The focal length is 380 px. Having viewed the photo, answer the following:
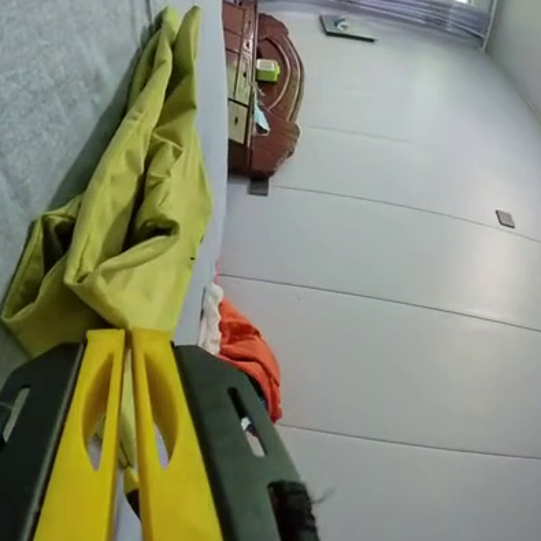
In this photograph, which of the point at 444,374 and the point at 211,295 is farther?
the point at 444,374

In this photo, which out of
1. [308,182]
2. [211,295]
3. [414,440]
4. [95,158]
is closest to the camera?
[95,158]

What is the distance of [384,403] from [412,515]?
21.00 inches

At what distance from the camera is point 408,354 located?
6.309 ft

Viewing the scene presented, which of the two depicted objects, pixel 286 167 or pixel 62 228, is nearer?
pixel 62 228

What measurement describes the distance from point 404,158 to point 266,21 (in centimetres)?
204.1

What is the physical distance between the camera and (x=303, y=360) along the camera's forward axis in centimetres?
180.3

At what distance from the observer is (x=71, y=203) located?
249mm

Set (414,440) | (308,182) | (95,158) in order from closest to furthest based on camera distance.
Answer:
1. (95,158)
2. (414,440)
3. (308,182)

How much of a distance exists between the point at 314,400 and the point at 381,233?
1073 mm

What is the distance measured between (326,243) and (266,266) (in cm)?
38.6

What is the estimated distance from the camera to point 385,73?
335.0 cm

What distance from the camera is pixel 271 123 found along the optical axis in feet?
8.332

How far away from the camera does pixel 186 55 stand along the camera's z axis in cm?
40.1

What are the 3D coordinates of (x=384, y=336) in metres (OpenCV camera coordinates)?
(0.579, 0.304, 1.950)

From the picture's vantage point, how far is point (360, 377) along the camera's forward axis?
5.954 ft

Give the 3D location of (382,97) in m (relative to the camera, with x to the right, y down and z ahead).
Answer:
(0.986, -1.396, 3.107)

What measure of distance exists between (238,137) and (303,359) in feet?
4.137

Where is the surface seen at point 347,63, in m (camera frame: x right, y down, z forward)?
(0.791, -1.829, 3.348)

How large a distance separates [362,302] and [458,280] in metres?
0.670

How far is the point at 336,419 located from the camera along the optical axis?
1687 mm

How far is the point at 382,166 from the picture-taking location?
2.622 metres

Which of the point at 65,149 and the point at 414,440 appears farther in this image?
the point at 414,440
